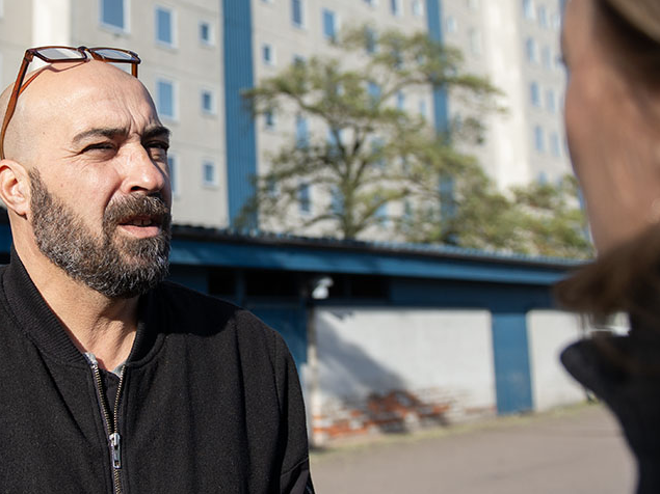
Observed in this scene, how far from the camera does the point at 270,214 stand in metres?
25.2

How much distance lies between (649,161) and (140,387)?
1695mm

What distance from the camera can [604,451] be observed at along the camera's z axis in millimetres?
15494

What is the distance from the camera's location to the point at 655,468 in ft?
2.31

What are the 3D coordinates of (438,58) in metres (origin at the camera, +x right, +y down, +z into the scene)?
(3.08, -5.43, 25.43)

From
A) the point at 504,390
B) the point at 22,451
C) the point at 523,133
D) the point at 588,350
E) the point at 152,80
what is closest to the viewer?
the point at 588,350

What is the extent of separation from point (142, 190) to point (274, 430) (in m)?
0.75

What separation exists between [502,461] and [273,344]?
1280 cm

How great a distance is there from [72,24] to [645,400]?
90.4 feet

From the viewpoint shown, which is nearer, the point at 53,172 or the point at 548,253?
the point at 53,172

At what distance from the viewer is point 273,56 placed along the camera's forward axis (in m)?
34.7

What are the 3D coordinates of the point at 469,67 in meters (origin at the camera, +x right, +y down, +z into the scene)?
(7.89, -10.26, 50.74)

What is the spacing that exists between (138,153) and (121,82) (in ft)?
0.75

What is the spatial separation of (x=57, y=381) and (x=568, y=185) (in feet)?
99.9

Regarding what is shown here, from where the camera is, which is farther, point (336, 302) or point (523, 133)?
point (523, 133)

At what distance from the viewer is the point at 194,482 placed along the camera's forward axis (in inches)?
84.2

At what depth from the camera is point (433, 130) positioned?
25572 mm

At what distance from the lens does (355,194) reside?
25842 mm

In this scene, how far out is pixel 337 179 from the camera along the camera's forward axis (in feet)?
87.2

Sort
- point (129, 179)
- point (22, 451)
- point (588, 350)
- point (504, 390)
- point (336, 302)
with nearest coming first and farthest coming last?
point (588, 350) < point (22, 451) < point (129, 179) < point (336, 302) < point (504, 390)

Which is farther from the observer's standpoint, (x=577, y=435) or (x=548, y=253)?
(x=548, y=253)

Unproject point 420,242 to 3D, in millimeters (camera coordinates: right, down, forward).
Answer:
(2592, -147, 25805)

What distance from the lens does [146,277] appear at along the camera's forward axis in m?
2.32
